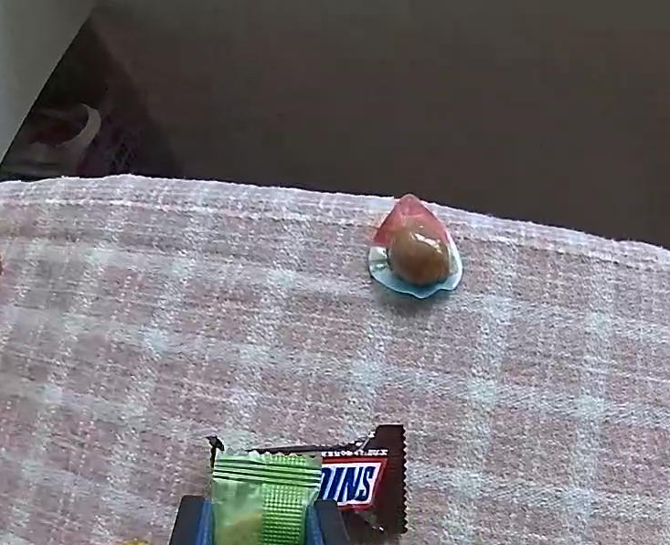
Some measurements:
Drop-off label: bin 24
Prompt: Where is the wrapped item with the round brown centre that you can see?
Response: It is on the cloth, near its far edge.

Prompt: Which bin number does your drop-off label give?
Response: Bin 24

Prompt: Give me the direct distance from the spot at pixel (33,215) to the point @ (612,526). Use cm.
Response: 33.8 cm

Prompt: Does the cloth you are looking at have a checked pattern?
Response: Yes, the cloth has a checked pattern.

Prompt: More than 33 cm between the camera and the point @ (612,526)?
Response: nope

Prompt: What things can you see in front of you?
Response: Green packet, dark brown wrapped bar, small wrapped sweet, checked cloth

